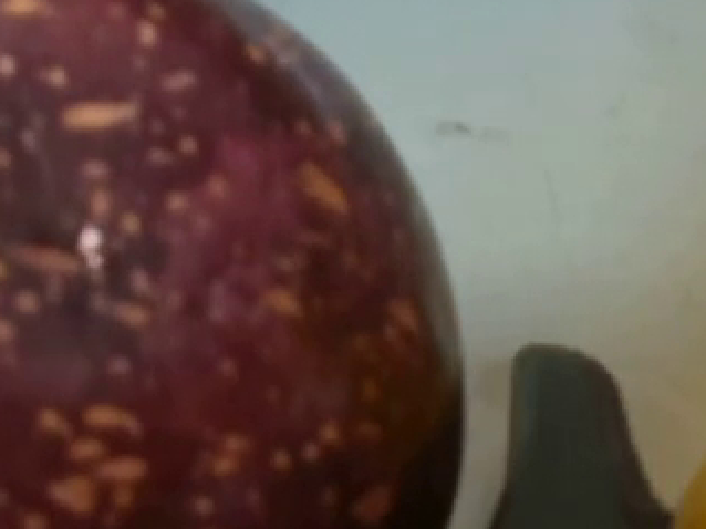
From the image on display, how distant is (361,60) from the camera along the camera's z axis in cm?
14.3

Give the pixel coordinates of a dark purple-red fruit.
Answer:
(34,317)

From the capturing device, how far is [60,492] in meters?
0.076

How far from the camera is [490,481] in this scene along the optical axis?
0.504ft

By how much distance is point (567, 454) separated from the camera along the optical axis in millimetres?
93

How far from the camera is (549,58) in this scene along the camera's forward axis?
0.141 metres

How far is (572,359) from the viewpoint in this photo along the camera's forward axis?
0.371 feet

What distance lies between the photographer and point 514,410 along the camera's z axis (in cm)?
10.4

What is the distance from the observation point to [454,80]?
0.467 feet
